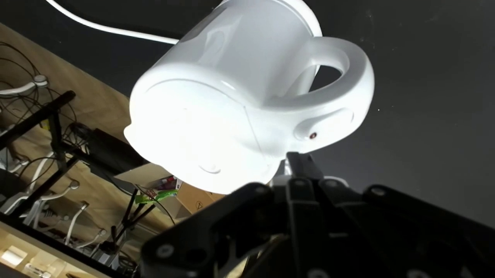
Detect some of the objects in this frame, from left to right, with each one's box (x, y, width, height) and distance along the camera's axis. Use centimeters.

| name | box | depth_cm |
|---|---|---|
| white cable | [0, 82, 36, 13] | 169.9 |
| black metal stand | [0, 91, 154, 187] | 200.1 |
| black metal stand | [112, 189, 43, 53] | 185.1 |
| cardboard box | [115, 163, 109, 57] | 125.7 |
| white electric kettle | [125, 0, 249, 194] | 18.9 |

